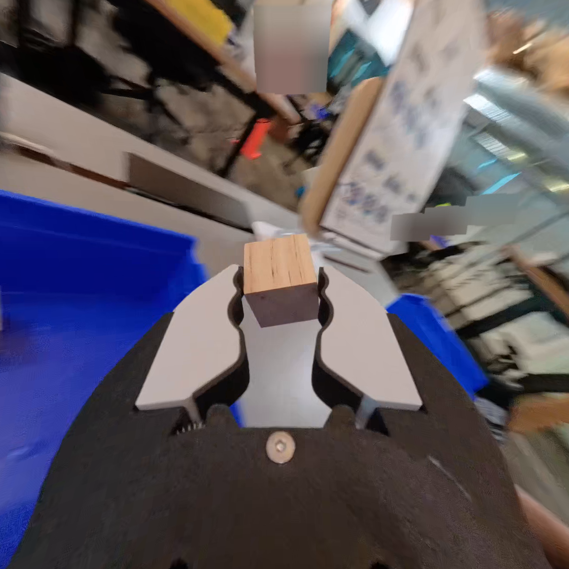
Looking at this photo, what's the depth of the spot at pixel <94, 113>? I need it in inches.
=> 59.6in
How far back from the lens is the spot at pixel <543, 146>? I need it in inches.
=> 161.5in
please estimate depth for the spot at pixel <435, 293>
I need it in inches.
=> 187.0in
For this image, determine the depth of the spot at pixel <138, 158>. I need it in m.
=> 0.432m
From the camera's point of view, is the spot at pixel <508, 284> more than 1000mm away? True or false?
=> true
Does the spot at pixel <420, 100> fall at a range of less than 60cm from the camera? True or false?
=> true
